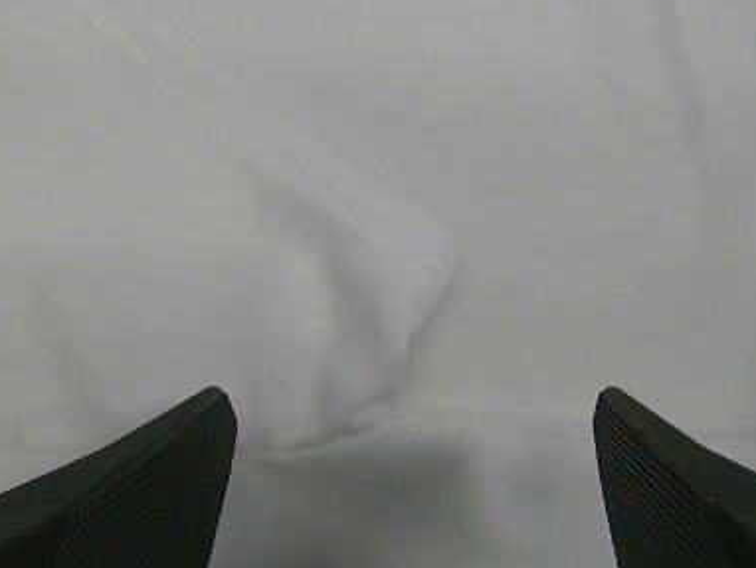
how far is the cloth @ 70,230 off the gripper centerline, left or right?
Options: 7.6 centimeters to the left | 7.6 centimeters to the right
7.6 centimeters to the left
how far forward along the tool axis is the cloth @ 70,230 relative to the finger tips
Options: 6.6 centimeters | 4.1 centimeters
4.1 centimeters
